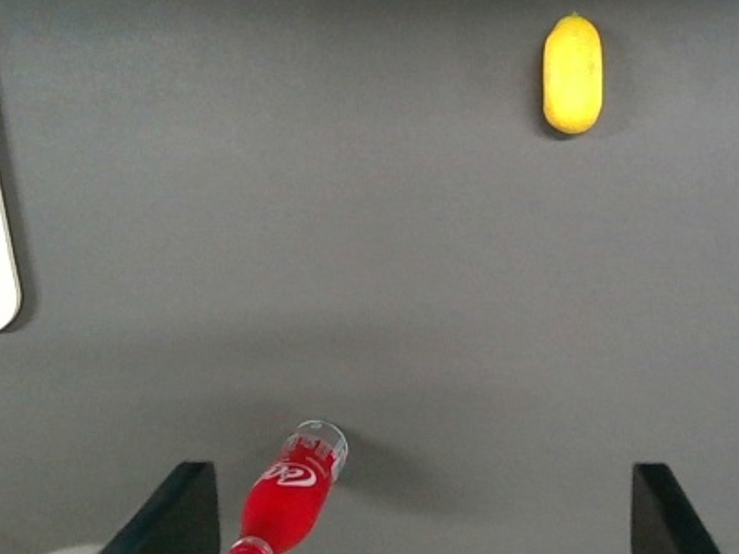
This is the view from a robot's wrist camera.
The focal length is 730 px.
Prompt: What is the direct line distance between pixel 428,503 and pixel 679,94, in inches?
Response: 15.5

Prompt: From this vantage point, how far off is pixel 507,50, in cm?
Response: 53.9

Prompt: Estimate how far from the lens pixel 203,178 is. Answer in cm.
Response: 59.7

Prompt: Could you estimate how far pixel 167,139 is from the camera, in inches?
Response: 23.4

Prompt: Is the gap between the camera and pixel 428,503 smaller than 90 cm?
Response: Yes.

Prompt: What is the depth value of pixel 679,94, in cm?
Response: 52.4

